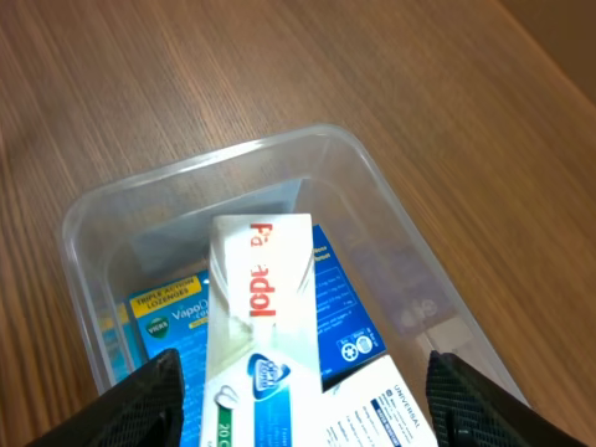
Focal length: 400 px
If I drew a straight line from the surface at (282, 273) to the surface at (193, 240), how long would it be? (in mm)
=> About 56 mm.
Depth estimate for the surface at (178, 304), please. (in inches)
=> It's 8.2 in away.
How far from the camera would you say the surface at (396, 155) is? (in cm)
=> The depth is 32.6 cm.
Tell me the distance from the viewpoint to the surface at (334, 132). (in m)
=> Roughly 0.192 m from the viewpoint.
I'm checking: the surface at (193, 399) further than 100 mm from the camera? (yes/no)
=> yes
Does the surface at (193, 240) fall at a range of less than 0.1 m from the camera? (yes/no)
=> no
